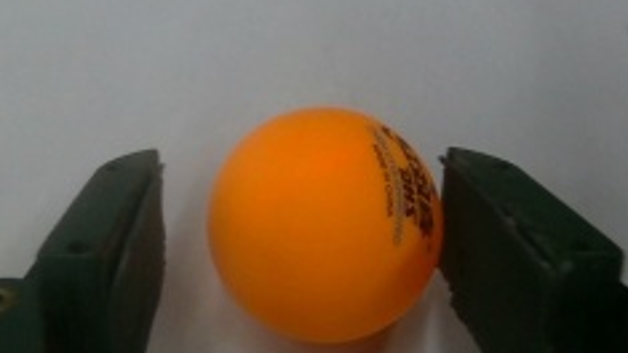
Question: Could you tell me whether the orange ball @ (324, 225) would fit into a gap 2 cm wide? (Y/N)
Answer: N

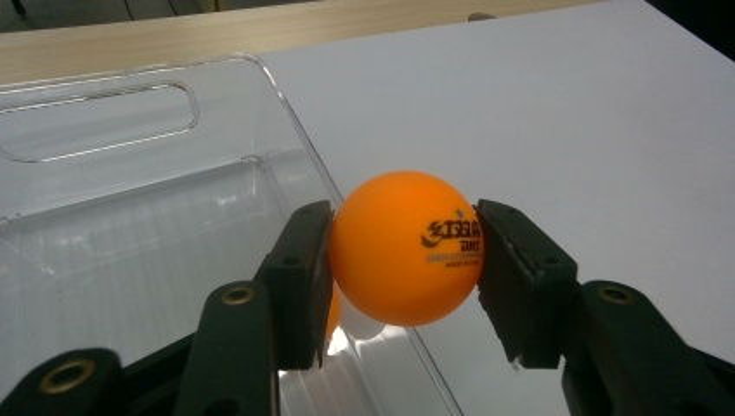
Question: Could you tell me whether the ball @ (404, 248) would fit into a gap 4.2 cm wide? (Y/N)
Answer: Y

